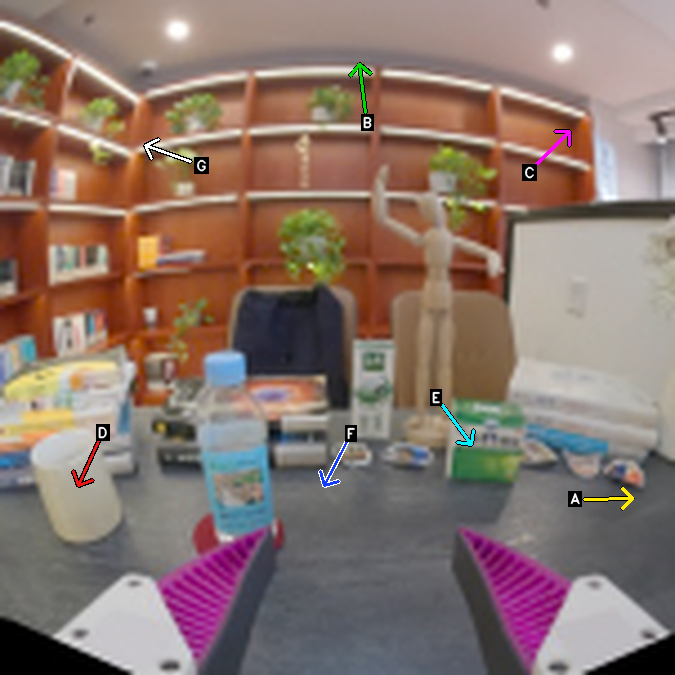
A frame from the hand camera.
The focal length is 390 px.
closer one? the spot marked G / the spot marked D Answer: That's the spot marked D.
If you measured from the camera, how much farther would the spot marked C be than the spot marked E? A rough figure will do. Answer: Looks like 184 centimeters.
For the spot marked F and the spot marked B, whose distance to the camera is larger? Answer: The spot marked B is the farther one.
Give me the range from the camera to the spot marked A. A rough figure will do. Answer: The camera is 33 centimeters from the spot marked A.
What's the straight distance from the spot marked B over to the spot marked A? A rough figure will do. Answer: roughly 262 centimeters
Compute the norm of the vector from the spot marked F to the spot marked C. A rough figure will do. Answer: Roughly 308 centimeters in a straight line.
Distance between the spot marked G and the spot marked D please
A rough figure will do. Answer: Approximately 249 centimeters.
